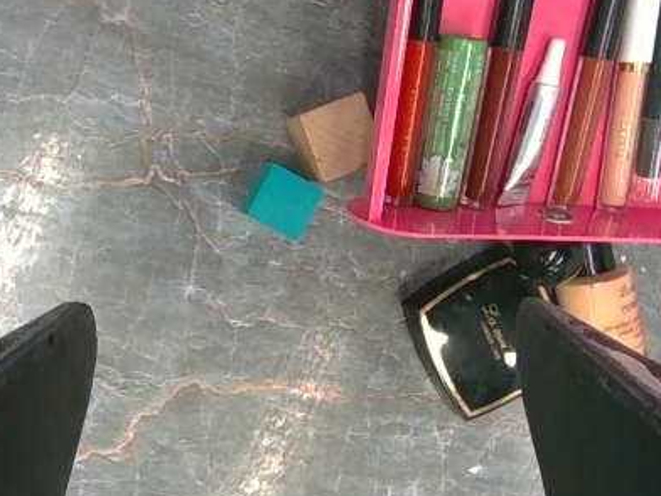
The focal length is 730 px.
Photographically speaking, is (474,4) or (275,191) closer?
(474,4)

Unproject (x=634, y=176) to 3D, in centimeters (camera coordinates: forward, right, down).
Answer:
(32.1, 13.3, -3.2)

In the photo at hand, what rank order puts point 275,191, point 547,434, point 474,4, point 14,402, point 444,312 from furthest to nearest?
1. point 444,312
2. point 275,191
3. point 474,4
4. point 547,434
5. point 14,402

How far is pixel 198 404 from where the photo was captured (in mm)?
327

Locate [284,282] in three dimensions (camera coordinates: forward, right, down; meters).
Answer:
(0.333, -0.022, 0.016)

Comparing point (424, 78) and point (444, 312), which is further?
point (444, 312)

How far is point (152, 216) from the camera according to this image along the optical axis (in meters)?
0.314

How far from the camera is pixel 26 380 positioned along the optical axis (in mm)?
112

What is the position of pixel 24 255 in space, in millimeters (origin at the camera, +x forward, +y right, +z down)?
(301, -128, 3)

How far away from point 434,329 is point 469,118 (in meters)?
0.101

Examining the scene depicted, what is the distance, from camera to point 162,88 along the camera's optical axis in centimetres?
31.0

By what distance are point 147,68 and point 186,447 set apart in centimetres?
16.8

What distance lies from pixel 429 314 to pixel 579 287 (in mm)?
72

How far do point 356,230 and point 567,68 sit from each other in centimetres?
11.5

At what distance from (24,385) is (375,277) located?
9.58 inches

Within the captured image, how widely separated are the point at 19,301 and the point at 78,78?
97mm

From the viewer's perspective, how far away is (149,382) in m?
0.320

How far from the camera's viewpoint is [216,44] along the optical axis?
314mm

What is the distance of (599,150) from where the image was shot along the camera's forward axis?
1.039ft

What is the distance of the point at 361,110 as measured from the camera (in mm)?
305

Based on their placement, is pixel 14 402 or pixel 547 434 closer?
pixel 14 402

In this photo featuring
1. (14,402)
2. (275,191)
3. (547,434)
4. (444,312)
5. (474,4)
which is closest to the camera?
(14,402)

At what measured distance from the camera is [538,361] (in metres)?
0.134
